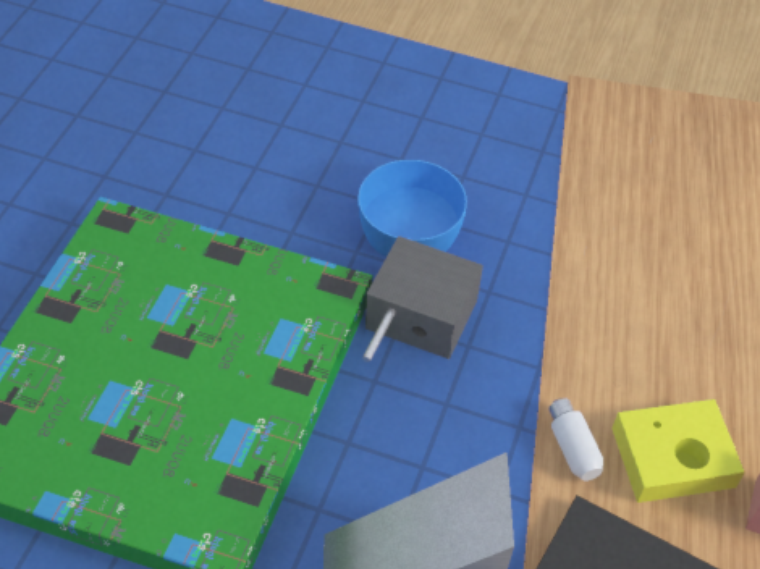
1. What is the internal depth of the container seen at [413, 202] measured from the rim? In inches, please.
Approximately 1.0 inches
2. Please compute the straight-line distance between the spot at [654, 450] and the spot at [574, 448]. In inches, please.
Approximately 1.9 inches
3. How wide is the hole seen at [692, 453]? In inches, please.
Approximately 0.9 inches
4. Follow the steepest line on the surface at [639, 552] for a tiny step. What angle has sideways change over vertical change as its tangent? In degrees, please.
Approximately 90°
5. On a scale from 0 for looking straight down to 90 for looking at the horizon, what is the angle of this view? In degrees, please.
Approximately 38°
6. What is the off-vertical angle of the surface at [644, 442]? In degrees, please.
Approximately 90°
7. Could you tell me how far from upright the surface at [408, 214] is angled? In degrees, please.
Approximately 90°
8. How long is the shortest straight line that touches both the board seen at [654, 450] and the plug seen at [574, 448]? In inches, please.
Approximately 0.6 inches
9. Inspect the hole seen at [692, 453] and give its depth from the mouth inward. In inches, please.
Approximately 0.7 inches
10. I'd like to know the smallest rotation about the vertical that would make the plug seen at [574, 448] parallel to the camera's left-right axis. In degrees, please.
Approximately 73°
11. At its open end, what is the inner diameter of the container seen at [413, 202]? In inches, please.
Approximately 2.9 inches
